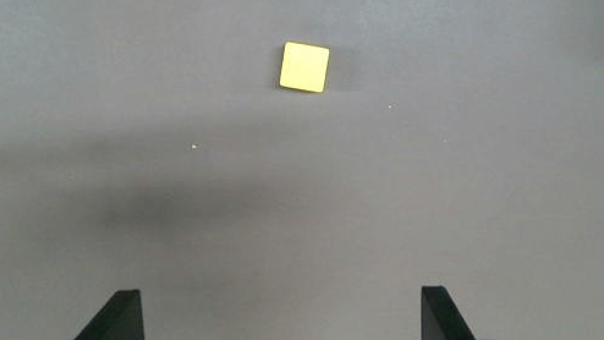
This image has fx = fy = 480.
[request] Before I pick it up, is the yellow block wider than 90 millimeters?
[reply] No.
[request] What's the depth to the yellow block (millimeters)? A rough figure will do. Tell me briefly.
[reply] The distance between the lens and the yellow block is 535 millimeters.
